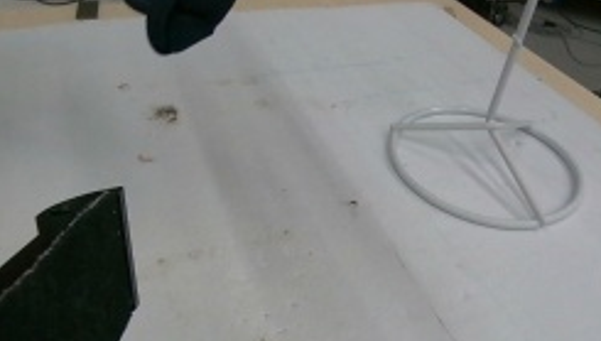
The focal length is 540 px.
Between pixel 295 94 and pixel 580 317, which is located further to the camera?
pixel 295 94

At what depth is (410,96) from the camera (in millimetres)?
443

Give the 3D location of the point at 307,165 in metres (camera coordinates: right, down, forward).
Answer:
(0.005, -0.003, 0.357)

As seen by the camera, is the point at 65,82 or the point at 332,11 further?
the point at 332,11

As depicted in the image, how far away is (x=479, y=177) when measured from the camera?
14.23 inches

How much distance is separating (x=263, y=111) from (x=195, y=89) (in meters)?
0.061

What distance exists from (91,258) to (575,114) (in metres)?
0.455

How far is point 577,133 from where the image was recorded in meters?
0.419

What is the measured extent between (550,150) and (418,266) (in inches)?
6.81

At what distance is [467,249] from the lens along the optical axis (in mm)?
306

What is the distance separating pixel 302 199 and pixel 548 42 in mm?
2276

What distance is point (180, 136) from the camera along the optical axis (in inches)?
14.68

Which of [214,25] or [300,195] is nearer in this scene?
[214,25]

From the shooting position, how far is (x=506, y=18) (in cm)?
242.0

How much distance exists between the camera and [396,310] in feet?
0.875

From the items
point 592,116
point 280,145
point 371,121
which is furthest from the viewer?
point 592,116

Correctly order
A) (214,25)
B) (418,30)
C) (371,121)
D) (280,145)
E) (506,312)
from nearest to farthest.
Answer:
1. (214,25)
2. (506,312)
3. (280,145)
4. (371,121)
5. (418,30)

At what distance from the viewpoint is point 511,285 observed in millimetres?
285

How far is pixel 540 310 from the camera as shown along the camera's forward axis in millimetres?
273

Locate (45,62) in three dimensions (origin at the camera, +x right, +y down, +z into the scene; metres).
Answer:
(-0.207, -0.088, 0.443)

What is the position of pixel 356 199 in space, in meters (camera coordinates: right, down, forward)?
(0.036, 0.019, 0.333)

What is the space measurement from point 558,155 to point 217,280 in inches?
10.65

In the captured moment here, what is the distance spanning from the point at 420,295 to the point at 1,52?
0.391 m
